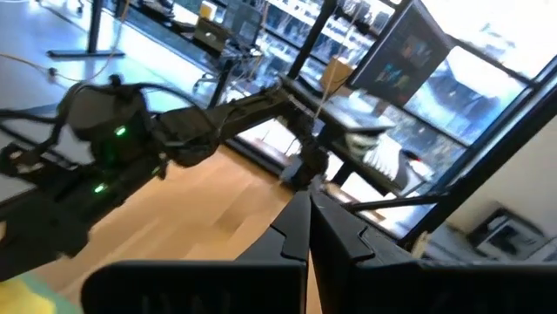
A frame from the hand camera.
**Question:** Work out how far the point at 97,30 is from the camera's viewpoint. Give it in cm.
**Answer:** 274.1 centimeters

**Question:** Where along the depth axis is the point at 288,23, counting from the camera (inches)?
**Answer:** 131.0 inches

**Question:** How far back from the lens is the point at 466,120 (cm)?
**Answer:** 329.8 centimeters

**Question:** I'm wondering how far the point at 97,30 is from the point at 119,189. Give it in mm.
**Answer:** 3197 millimeters

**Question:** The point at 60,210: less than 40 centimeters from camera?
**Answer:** Yes

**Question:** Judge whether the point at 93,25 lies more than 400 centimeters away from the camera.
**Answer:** No

